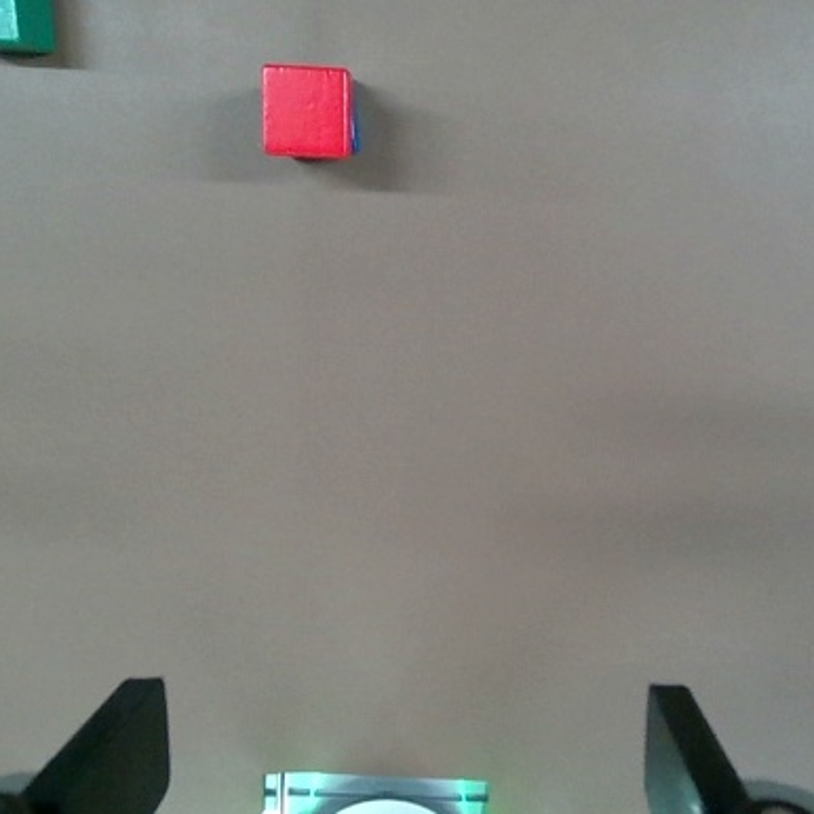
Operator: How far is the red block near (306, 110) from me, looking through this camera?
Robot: 47.6 cm.
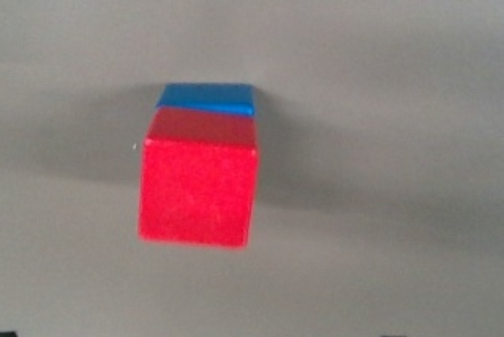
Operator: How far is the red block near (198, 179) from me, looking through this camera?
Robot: 27.2 cm.
